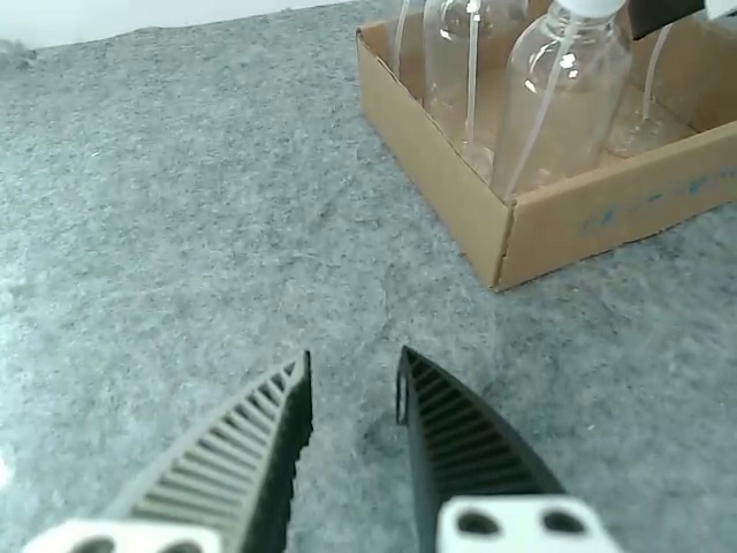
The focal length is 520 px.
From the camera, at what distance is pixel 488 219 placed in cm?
20.7

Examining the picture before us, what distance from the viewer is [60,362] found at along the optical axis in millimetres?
229

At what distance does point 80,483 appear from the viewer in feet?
0.641

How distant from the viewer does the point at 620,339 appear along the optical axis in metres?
0.215

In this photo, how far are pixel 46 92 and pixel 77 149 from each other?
88mm

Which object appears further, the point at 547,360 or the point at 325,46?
the point at 325,46

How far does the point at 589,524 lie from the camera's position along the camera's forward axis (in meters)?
0.074

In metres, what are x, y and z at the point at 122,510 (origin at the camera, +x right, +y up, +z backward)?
(-0.036, -0.034, -0.077)

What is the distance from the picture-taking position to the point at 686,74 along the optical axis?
284 millimetres

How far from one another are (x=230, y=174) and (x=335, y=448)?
17.6 centimetres

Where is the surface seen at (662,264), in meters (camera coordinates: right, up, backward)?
(0.133, 0.007, -0.235)

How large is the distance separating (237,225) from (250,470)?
0.661ft

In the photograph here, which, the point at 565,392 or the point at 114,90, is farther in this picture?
the point at 114,90

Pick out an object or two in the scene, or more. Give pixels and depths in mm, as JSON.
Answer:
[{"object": "box", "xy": [598, 213], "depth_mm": 208}]

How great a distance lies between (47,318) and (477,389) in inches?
7.85

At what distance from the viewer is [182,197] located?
0.291 m

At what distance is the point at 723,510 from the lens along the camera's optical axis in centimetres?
17.4

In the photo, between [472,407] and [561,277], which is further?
[561,277]
